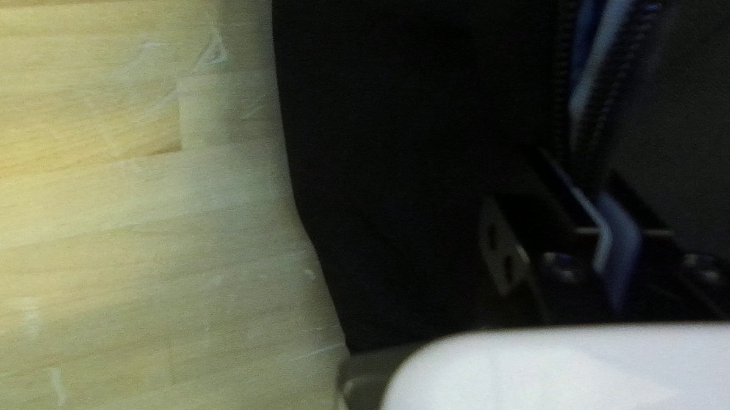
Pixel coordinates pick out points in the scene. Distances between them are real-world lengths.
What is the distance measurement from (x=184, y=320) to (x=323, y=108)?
0.385 feet

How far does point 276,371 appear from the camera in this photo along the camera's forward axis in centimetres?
30.8

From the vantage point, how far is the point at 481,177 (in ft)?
0.659

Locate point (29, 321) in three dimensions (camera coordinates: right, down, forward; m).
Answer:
(-0.127, 0.044, 0.233)

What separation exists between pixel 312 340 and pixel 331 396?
43 millimetres

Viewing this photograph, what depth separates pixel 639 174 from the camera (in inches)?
8.70

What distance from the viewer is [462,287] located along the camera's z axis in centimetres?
21.8

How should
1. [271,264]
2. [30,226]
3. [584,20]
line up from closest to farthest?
[584,20]
[30,226]
[271,264]

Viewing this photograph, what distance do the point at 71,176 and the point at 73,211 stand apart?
0.014 metres

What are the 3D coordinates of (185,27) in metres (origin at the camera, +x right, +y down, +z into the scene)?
(-0.062, -0.061, 0.214)

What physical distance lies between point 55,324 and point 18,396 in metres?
0.035

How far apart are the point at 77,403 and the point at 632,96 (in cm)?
23.9

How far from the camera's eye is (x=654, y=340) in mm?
84

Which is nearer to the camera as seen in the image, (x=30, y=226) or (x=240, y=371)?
(x=30, y=226)

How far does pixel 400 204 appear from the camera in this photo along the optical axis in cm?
21.4

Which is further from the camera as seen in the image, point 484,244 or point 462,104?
point 462,104

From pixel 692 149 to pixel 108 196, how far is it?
20.0 cm

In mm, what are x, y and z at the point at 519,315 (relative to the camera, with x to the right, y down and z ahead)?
(27, 19, 118)

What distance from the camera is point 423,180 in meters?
0.207

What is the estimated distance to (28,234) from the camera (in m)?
0.218

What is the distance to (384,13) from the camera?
0.613ft

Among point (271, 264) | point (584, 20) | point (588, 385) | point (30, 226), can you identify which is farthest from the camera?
point (271, 264)

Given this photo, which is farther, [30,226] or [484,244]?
[30,226]
